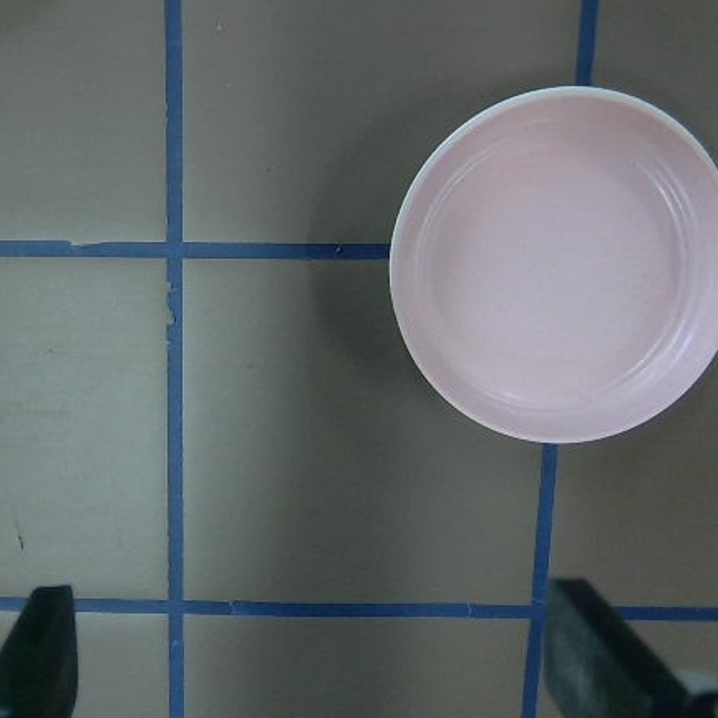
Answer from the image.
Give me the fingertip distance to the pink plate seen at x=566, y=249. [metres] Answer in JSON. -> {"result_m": 0.374}
